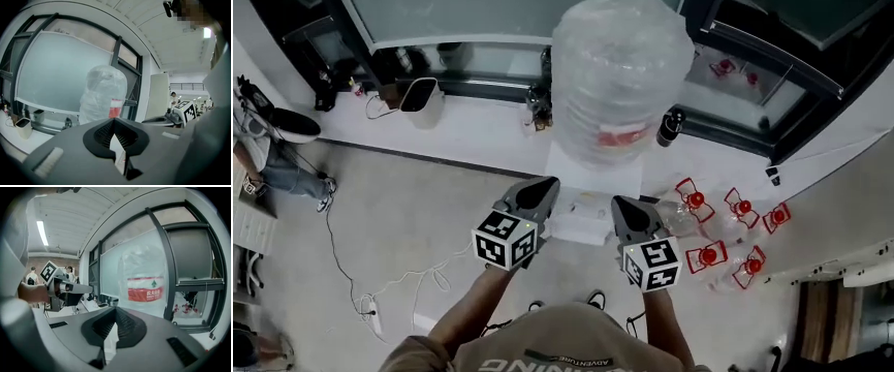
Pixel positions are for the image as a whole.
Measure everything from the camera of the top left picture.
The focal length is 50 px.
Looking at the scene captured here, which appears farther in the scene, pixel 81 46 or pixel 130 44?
pixel 130 44

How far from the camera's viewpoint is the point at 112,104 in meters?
0.23

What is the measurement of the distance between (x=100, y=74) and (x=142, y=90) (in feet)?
4.70

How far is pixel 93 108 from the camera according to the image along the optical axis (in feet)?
0.69

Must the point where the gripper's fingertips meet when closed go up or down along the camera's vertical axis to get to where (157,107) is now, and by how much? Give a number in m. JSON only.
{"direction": "down", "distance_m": 0.284}

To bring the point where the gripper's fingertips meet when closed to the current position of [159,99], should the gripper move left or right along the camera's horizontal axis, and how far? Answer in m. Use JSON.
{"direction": "right", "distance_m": 0.975}

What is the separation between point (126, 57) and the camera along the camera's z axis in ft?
4.15

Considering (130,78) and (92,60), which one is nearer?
(92,60)

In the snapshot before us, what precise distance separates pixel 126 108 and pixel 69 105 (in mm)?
1381

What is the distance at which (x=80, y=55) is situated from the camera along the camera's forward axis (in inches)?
27.43

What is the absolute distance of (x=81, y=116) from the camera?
0.710 feet

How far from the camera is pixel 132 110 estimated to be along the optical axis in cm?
148.3

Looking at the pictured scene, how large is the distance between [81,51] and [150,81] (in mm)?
1625

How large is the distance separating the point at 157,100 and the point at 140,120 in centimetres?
64.8

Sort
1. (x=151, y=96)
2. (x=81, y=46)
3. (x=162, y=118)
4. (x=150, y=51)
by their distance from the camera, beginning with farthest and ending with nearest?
(x=150, y=51), (x=151, y=96), (x=81, y=46), (x=162, y=118)

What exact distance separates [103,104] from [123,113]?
1.46 meters

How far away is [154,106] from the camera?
41.17 inches

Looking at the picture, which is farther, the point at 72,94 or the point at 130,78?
the point at 130,78

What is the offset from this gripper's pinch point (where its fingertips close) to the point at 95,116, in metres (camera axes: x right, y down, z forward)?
(-0.090, 0.050, 0.099)

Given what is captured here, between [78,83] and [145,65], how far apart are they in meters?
1.78

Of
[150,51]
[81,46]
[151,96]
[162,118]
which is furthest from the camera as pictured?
[150,51]

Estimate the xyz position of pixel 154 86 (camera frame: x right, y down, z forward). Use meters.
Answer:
(0.951, -0.137, 1.157)

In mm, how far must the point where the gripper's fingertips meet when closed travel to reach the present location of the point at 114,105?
125

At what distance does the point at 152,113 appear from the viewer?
105.2 cm

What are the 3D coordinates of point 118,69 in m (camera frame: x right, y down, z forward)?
(0.083, -0.472, 1.083)

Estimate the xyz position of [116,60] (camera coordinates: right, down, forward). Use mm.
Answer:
(35, -604, 963)

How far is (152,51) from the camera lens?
1.36 metres
